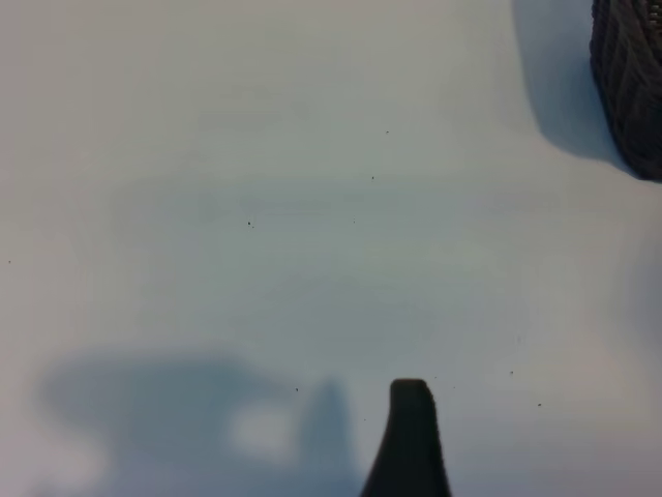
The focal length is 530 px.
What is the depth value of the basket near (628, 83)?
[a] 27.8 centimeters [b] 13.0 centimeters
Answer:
[a]
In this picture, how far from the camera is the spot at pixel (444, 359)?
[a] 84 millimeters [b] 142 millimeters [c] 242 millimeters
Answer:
[c]
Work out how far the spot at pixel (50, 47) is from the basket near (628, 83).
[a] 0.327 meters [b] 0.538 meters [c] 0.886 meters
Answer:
[a]
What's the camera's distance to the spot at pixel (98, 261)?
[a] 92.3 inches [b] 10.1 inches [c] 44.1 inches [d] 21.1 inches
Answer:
[b]
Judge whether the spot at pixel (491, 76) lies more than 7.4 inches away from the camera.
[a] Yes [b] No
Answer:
[a]
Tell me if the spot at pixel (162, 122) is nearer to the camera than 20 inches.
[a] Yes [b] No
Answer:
[a]
